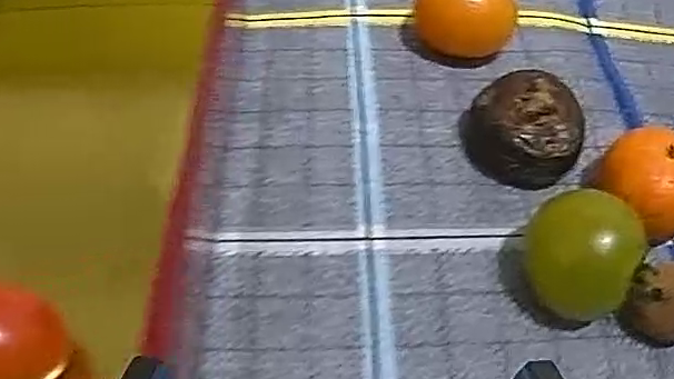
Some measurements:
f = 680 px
When the wrist drifts left in the image from above the red tomato at pixel [6, 345], is it going away from or toward the green fruit at pixel [581, 239]?

Away from

Suppose the dark wrinkled fruit at pixel [525, 125] gets towed away from the red tomato at pixel [6, 345]. Which side of the dark wrinkled fruit at pixel [525, 125] is at the back, right or left?

Left

Which of the dark wrinkled fruit at pixel [525, 125] or the green fruit at pixel [581, 239] sits with a smaller gap to the image's lower border?

The green fruit

